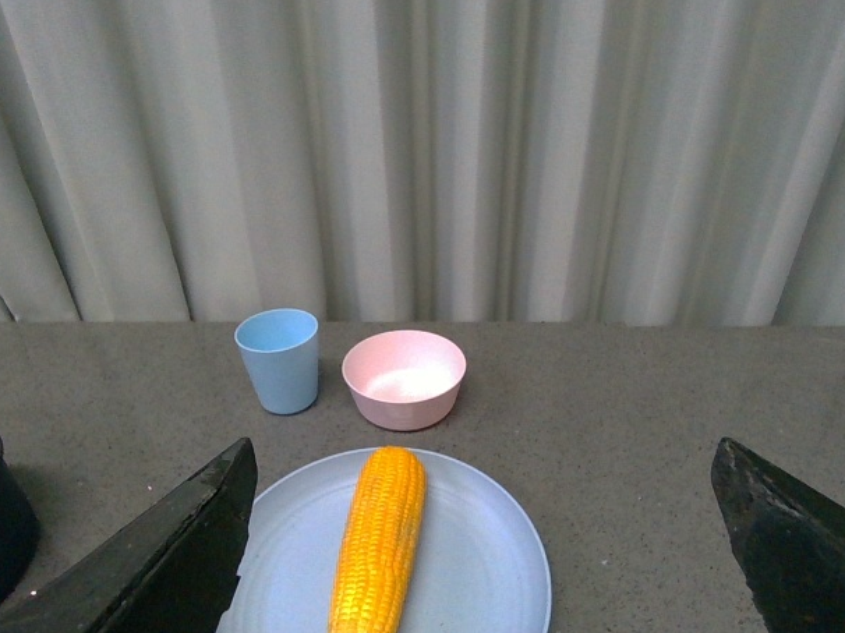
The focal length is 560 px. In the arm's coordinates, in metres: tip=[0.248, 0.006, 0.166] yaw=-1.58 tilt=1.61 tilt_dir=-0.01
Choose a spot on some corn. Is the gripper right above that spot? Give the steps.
Corn: at (377, 557)
Where the gripper would land: below the picture
Error right in the picture ~ -0.048 m
Error up in the picture ~ 0.164 m
Picture right, in the arm's axes = (cos(yaw), sin(yaw)) = (cos(-1.58), sin(-1.58)) = (-0.009, -1.000)
Picture up, in the arm's axes = (-sin(yaw), cos(yaw)) = (1.000, -0.009)
Move = error right * picture right + error up * picture up = -0.048 * (-0.009, -1.000) + 0.164 * (1.000, -0.009) = (0.164, 0.047) m
Goal = tip + move = (0.248, 0.006) + (0.164, 0.047) = (0.412, 0.053) m
Distance to move = sqrt(0.164**2 + 0.047**2) = 0.171 m
Lined up (within 0.02 m)? 0.171 >= 0.02, so no
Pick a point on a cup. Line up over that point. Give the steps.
Cup: at (286, 386)
Where the gripper would land: below the picture
Error right in the picture ~ -0.149 m
Error up in the picture ~ 0.359 m
Picture right, in the arm's axes = (cos(yaw), sin(yaw)) = (cos(-1.58), sin(-1.58)) = (-0.009, -1.000)
Picture up, in the arm's axes = (-sin(yaw), cos(yaw)) = (1.000, -0.009)
Move = error right * picture right + error up * picture up = -0.149 * (-0.009, -1.000) + 0.359 * (1.000, -0.009) = (0.360, 0.146) m
Goal = tip + move = (0.248, 0.006) + (0.360, 0.146) = (0.608, 0.152) m
Distance to move = sqrt(0.360**2 + 0.146**2) = 0.388 m
Lined up before moving (within 0.02 m)? 0.388 >= 0.02, so no
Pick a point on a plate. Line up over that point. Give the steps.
Plate: at (478, 600)
Where the gripper would land: below the picture
Error right in the picture ~ 0.018 m
Error up in the picture ~ 0.162 m
Picture right, in the arm's axes = (cos(yaw), sin(yaw)) = (cos(-1.58), sin(-1.58)) = (-0.009, -1.000)
Picture up, in the arm's axes = (-sin(yaw), cos(yaw)) = (1.000, -0.009)
Move = error right * picture right + error up * picture up = 0.018 * (-0.009, -1.000) + 0.162 * (1.000, -0.009) = (0.162, -0.019) m
Goal = tip + move = (0.248, 0.006) + (0.162, -0.019) = (0.410, -0.013) m
Distance to move = sqrt(0.162**2 + (-0.019)**2) = 0.163 m
Lined up before moving (within 0.02 m)? 0.163 >= 0.02, so no
